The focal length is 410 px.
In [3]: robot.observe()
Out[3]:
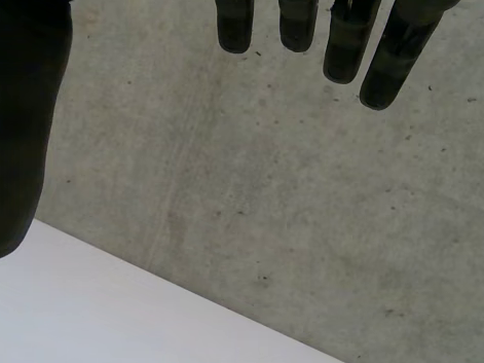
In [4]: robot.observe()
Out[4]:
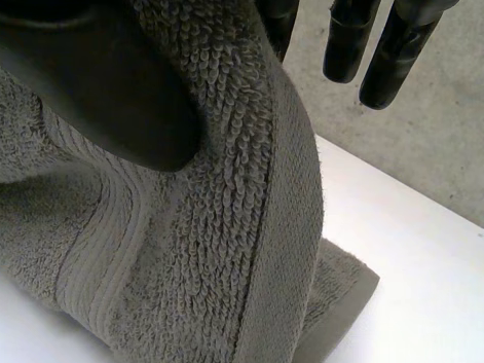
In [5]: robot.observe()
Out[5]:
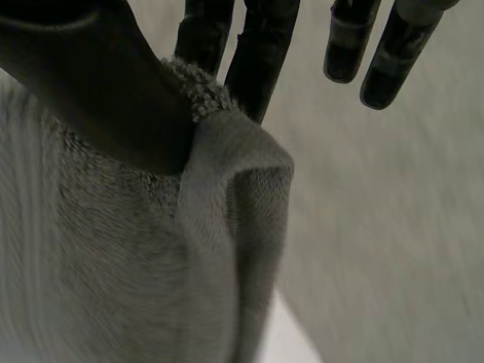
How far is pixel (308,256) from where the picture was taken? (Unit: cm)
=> 63.0 centimeters
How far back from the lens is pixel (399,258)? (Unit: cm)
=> 59.5 centimeters
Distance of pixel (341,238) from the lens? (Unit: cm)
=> 63.1 centimeters
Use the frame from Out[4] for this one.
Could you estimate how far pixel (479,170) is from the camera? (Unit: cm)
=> 59.7 centimeters
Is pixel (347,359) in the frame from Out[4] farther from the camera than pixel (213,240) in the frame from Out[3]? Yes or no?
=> no
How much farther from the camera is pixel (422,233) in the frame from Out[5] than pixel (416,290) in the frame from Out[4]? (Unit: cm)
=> 15.6 centimeters
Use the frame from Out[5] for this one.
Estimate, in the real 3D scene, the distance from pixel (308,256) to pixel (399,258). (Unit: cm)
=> 12.9 centimeters
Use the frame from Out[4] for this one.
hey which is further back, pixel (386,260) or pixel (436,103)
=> pixel (436,103)
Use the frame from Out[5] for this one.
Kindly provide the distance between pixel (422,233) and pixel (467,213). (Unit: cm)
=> 6.2 centimeters
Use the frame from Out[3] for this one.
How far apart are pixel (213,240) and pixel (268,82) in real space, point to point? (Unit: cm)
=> 28.2 centimeters
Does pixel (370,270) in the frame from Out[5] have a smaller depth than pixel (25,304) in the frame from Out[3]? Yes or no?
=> no
